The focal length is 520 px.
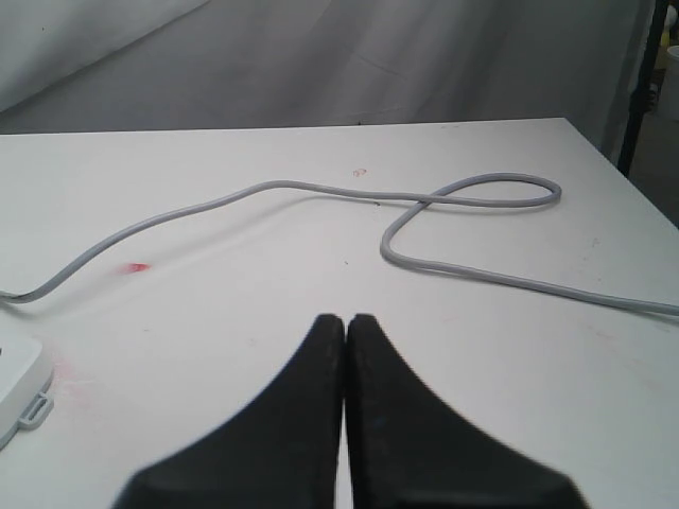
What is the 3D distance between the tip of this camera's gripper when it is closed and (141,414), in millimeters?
232

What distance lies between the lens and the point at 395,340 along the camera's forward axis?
35.2 centimetres

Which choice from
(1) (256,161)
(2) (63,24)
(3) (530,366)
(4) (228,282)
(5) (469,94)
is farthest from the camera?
(5) (469,94)

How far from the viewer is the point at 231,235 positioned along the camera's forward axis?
45.8 centimetres

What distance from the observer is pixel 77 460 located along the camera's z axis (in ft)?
0.930

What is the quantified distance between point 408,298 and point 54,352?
24.5 centimetres

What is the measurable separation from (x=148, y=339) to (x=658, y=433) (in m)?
0.315

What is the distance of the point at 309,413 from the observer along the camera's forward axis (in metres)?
0.074

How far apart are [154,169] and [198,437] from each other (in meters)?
0.348

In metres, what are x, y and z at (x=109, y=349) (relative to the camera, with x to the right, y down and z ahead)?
(-0.151, 0.077, 0.350)

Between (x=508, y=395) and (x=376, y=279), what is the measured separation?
0.131 m

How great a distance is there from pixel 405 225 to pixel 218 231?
167mm

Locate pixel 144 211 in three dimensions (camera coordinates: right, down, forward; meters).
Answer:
(-0.181, -0.020, 0.494)

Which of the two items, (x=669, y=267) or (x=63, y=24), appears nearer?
(x=669, y=267)

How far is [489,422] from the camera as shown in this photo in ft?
0.979

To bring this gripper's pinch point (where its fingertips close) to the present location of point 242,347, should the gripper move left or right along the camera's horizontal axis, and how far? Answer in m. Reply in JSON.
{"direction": "left", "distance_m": 0.065}

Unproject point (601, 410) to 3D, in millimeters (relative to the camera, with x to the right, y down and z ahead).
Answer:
(151, 102, 304)

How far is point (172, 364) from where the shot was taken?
1.110ft

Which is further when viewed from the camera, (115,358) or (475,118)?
(475,118)

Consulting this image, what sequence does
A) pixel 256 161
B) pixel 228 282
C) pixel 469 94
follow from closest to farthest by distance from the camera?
pixel 228 282 → pixel 256 161 → pixel 469 94

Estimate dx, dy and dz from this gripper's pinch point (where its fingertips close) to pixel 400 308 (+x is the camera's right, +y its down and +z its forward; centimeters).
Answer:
(4.4, 2.1, 25.8)

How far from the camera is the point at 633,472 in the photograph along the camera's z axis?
0.893 ft

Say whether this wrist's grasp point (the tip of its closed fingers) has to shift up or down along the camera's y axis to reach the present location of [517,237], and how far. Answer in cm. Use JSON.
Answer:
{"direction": "up", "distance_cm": 3.0}

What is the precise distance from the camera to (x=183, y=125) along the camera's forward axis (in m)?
0.912

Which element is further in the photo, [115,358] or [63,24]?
[63,24]

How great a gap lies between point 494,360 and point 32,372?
0.909 feet

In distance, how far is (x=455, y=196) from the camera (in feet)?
1.657
